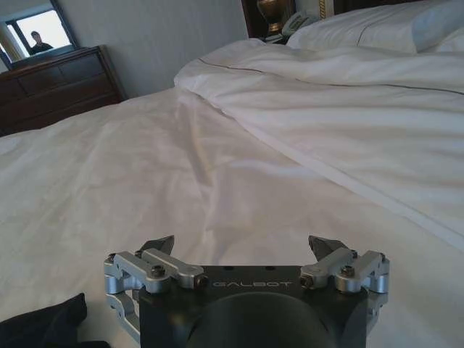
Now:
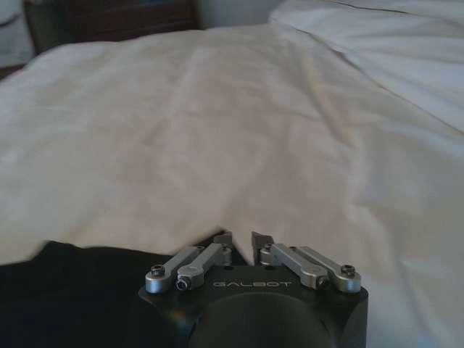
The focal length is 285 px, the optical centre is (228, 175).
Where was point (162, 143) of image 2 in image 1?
[65, 218]
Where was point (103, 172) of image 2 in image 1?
[9, 256]
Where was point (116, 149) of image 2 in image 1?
[23, 233]
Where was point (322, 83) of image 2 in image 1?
[200, 137]
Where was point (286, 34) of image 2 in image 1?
[181, 97]
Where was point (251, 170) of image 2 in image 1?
[134, 223]
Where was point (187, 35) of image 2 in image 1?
[100, 112]
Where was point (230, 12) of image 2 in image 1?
[149, 78]
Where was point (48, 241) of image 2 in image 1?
out of view
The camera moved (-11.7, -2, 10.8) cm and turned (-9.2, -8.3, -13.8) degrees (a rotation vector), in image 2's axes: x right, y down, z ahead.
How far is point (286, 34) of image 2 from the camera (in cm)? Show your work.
In image 1: (181, 97)
Lens distortion: small
Corrected for the turn = (181, 97) rotated by (9.2, 8.3, 13.8) degrees = (247, 42)
Shift in x = 247 - 286 = -39 px
Pixels from centre = 247 - 228 = 19 px
Depth = (focal length * move right - pixels from centre * move ahead) / shift = (285 * (-11.7) - 19 * 10.8) / (-39) = (-3334.5 - 205.2) / (-39) = -3539.7 / (-39) = 90.8 cm
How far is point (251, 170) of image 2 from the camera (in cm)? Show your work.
In image 1: (134, 223)
Lens distortion: small
Corrected for the turn = (134, 223) rotated by (9.2, 8.3, 13.8) degrees = (175, 158)
Shift in x = 175 - 251 = -76 px
Pixels from centre = 175 - 228 = -53 px
Depth = (focal length * move right - pixels from centre * move ahead) / shift = (285 * (-11.7) - (-53) * 10.8) / (-76) = (-3334.5 - (-572.4)) / (-76) = -2762.1 / (-76) = 36.3 cm
